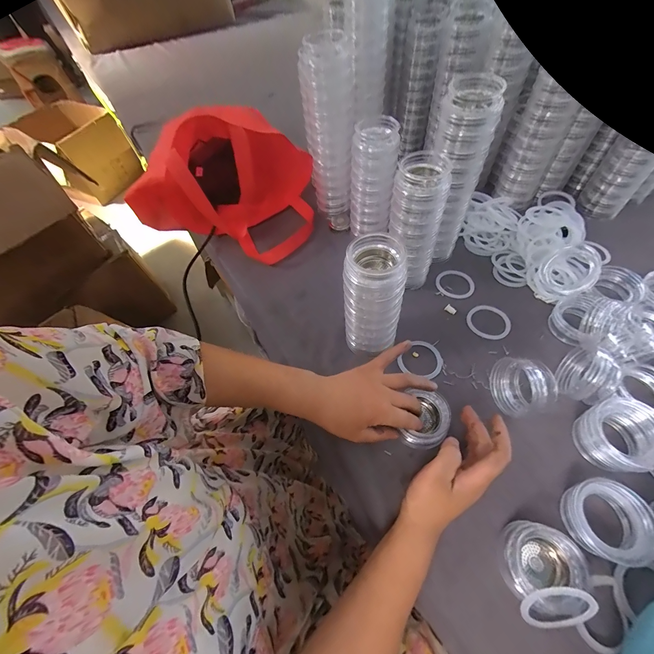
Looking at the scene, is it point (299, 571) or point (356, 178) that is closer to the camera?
point (299, 571)

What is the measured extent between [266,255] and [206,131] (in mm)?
230

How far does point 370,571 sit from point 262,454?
284mm

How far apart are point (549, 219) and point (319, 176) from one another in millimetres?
394

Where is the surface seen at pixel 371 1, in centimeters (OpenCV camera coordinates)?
(6.5, -46.9, 44.2)

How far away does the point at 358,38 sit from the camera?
479 millimetres

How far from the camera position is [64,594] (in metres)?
0.169

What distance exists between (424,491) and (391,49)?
747mm

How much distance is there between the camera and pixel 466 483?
28.0cm

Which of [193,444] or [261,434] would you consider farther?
[261,434]

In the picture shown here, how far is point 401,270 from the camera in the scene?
31.2cm

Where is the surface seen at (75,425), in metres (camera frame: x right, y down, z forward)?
(-0.188, 0.074, 0.230)

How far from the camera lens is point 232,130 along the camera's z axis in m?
0.460

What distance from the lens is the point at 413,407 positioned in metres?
0.338

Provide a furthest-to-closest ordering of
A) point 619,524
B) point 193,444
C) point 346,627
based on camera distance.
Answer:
point 193,444 → point 619,524 → point 346,627

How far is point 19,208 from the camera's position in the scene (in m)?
0.809

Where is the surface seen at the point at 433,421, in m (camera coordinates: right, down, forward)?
(0.127, 0.112, 0.365)

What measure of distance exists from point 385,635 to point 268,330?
1.241 feet

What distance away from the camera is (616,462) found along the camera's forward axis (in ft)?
1.054

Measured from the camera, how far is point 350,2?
451 millimetres

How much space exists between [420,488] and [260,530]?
20.6cm

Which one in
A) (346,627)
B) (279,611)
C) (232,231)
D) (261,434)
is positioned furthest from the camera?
(232,231)
